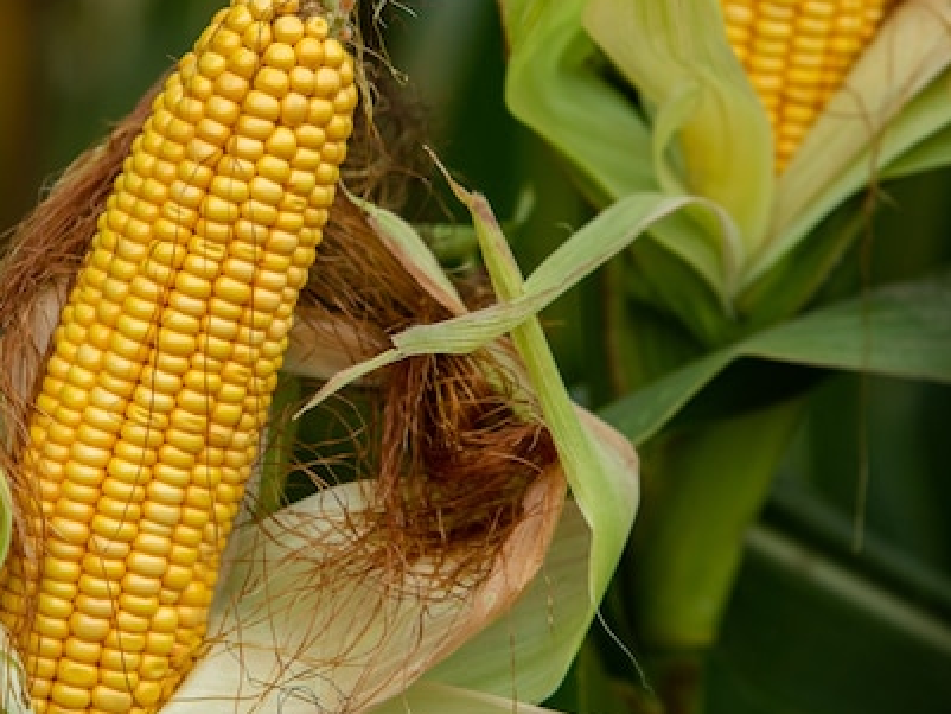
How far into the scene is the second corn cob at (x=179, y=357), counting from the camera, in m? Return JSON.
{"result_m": 0.531}
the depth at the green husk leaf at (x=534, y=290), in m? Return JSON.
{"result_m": 0.530}
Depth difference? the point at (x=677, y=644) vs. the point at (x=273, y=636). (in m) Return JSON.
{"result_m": 0.133}
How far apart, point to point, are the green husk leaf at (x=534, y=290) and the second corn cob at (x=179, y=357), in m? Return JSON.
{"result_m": 0.072}
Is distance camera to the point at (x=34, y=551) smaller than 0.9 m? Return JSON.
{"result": true}
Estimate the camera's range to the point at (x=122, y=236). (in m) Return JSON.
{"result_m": 0.534}
